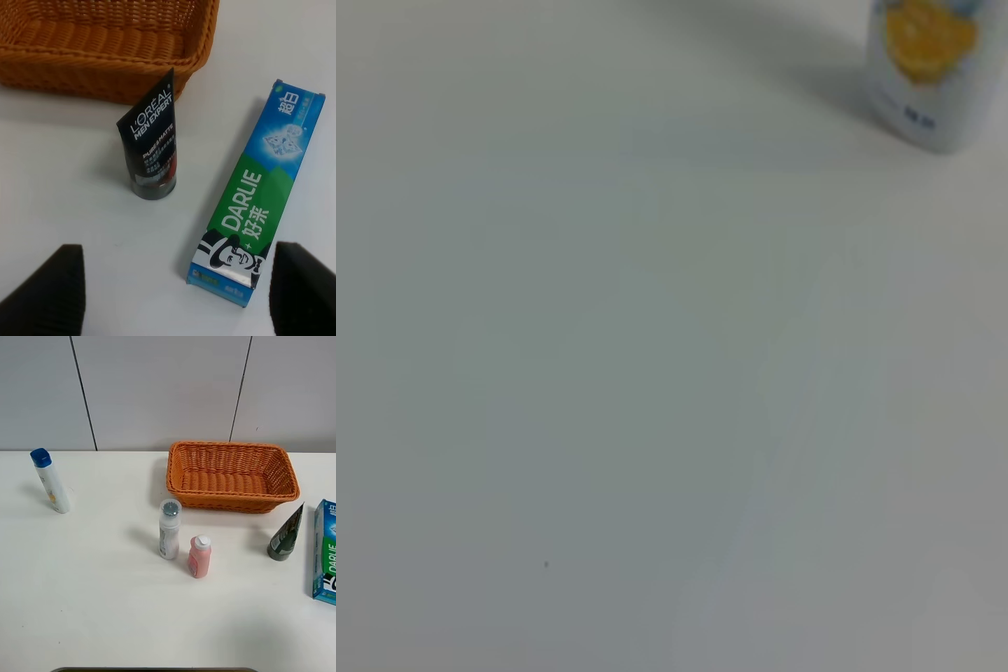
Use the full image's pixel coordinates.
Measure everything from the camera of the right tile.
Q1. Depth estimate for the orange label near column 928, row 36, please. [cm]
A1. It's roughly 40.0 centimeters from the lens.

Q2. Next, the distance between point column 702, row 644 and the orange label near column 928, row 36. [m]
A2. Just about 0.240 meters.

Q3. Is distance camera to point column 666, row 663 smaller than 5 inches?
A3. no

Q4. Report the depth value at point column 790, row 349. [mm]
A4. I'd say 390 millimeters.

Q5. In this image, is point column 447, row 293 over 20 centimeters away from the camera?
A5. yes

